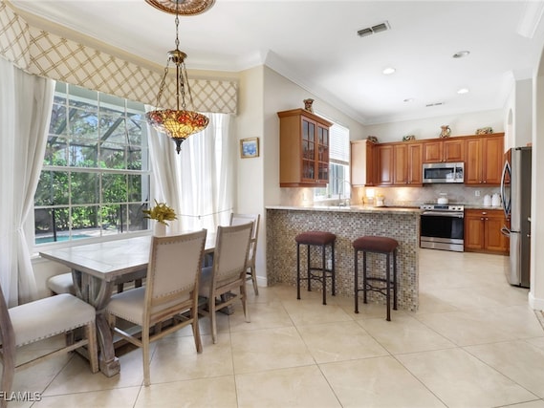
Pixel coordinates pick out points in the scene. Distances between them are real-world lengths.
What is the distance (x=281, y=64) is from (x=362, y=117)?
11.6 feet

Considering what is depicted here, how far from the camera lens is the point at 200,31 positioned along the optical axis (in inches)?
119

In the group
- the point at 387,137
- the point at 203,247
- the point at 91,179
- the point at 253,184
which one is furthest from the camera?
the point at 387,137

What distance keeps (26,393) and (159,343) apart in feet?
2.71

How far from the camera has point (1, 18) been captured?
89.5 inches

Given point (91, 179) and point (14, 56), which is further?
point (91, 179)

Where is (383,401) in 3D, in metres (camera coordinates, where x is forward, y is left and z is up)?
(1.69, -0.67, -1.18)

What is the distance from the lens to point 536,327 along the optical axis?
253cm

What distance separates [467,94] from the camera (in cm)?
495

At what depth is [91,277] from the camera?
7.11 ft

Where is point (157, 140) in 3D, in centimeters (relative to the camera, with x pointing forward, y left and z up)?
(338, 132, 73)

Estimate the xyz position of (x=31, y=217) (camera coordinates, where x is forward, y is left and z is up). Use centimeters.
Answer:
(263, 213, -12)

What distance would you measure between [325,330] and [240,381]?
3.13 ft

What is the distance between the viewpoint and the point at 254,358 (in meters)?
2.17

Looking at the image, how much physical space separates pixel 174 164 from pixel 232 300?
1819mm

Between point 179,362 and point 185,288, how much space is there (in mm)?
549

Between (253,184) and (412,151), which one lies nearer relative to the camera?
(253,184)

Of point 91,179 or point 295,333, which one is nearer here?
point 295,333

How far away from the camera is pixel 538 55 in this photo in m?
2.67

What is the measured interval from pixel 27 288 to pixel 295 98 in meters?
3.78

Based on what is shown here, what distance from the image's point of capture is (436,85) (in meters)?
4.60

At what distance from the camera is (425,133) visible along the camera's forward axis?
6.35 metres

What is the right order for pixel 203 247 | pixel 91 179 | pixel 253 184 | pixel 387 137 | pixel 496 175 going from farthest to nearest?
pixel 387 137, pixel 496 175, pixel 253 184, pixel 91 179, pixel 203 247
